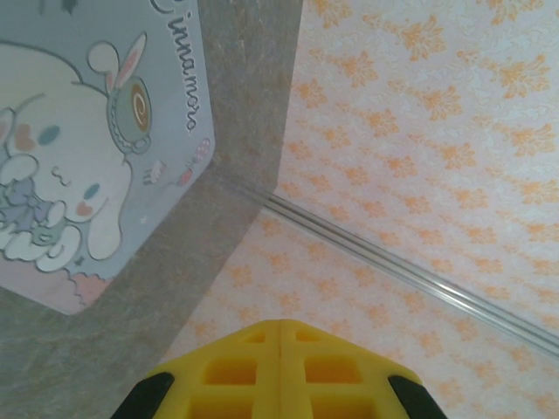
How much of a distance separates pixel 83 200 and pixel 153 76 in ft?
0.19

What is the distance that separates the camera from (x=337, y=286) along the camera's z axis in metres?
0.78

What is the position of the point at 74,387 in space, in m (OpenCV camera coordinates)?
(-0.217, 0.191, 0.368)

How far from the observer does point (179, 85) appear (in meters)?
0.16

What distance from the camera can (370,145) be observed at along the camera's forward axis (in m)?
0.59

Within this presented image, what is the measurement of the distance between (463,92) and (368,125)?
0.15 metres

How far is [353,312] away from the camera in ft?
2.49

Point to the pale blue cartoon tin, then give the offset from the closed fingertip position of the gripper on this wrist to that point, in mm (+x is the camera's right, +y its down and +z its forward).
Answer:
[79,131], offset (-71, -63, 27)

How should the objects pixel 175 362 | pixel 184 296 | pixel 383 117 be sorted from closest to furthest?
pixel 175 362
pixel 383 117
pixel 184 296

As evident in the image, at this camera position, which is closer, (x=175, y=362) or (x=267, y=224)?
(x=175, y=362)

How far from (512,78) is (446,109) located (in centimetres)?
8.3

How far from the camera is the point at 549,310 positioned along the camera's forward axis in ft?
2.23

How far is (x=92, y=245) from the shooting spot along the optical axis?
6.22 inches

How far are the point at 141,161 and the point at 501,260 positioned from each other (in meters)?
0.70

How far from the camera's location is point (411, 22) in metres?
0.41

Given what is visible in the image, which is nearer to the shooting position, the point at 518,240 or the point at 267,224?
the point at 518,240

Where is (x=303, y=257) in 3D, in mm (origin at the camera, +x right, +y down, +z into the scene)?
(67, 112, 810)

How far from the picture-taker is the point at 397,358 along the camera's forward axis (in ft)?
2.35
